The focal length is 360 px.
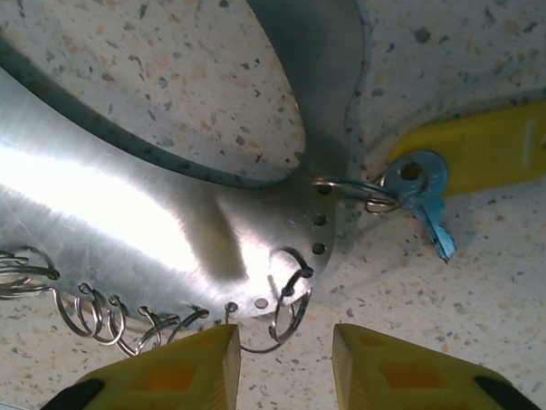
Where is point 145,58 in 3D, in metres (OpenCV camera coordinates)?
(-0.031, -0.036, 0.088)

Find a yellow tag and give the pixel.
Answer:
(483,150)

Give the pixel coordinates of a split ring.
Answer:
(289, 306)

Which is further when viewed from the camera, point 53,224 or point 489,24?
point 53,224

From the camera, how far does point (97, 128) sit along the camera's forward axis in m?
0.096

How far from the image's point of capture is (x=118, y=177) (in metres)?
0.101

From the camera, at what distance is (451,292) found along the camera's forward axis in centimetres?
11.6

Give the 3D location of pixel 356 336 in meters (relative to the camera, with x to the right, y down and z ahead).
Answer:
(0.019, 0.030, 0.080)

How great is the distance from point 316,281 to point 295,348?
0.107 ft

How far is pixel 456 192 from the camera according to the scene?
0.322 feet

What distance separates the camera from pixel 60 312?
12.1 centimetres

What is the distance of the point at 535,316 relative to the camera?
0.393 feet

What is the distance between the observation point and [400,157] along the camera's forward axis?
93mm

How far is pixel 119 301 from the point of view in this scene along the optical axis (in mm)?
117

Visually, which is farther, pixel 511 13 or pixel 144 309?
pixel 144 309

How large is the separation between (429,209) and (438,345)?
59 millimetres

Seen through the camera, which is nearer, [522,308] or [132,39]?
[132,39]

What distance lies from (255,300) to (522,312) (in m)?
0.092

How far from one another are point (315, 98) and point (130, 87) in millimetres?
47
